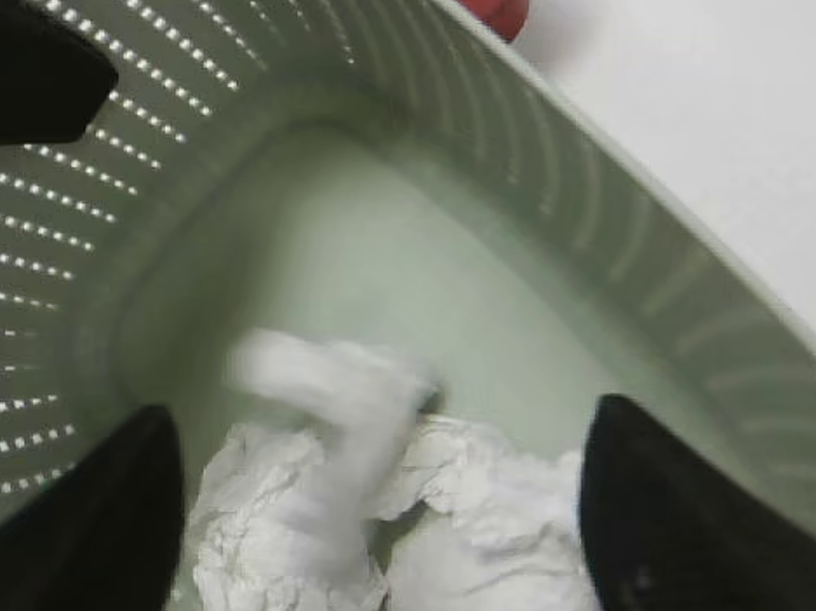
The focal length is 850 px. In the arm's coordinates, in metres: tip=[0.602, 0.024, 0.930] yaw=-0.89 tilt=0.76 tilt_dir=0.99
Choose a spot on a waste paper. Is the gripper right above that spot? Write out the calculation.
Waste paper: pixel (423, 587)
Where the gripper would land: (499, 506)
Gap right in the picture ≈ -0.023 m
Gap up in the picture ≈ -0.021 m
Picture right, in the arm's axes = (cos(yaw), sin(yaw)) = (cos(-0.89), sin(-0.89)) = (0.629, -0.777)
Picture up, in the arm's axes = (-sin(yaw), cos(yaw)) = (0.777, 0.629)
Move = gap right * picture right + gap up * picture up = -0.023 * (0.629, -0.777) + (-0.021) * (0.777, 0.629) = (-0.031, 0.005) m
Target = tip + move = (0.602, 0.024) + (-0.031, 0.005) = (0.571, 0.029) m
Length of the move = sqrt((-0.031)^2 + 0.005^2) = 0.031 m
Lined up (within 0.02 m)? 0.031 >= 0.02, so no
